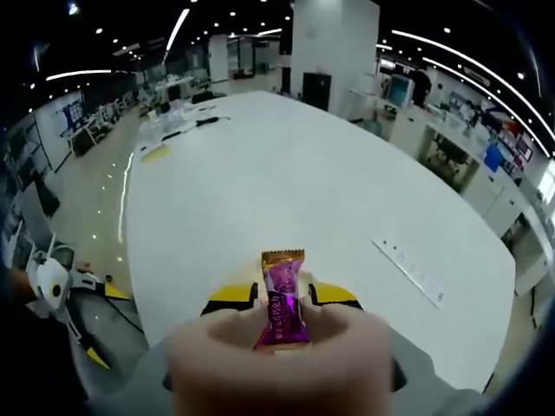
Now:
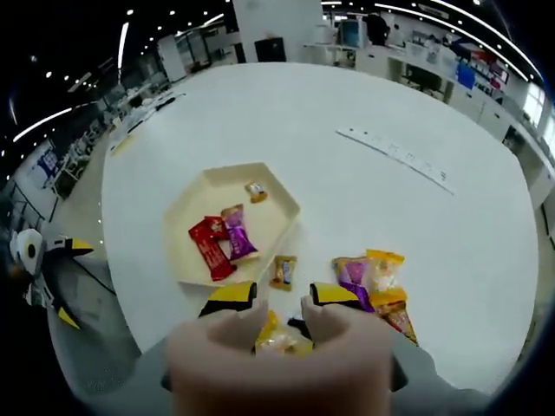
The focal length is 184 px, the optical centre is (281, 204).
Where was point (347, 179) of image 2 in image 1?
[369, 297]
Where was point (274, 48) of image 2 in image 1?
[321, 86]
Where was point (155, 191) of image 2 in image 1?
[195, 250]
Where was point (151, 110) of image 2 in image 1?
[191, 122]
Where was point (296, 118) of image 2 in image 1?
[341, 213]
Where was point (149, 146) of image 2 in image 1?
[186, 177]
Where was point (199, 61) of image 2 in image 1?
[243, 69]
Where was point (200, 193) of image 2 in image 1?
[248, 280]
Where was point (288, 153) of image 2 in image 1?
[329, 259]
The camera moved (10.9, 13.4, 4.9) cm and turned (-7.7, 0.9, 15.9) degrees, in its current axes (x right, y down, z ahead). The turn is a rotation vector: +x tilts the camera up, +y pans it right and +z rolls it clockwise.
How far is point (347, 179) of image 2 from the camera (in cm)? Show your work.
Same point in image 1: (369, 297)
Lens distortion: too large to triangulate
Depth: about 28.9 cm
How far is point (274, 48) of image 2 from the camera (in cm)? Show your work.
Same point in image 1: (321, 86)
Lens distortion: too large to triangulate
Depth: about 188.8 cm
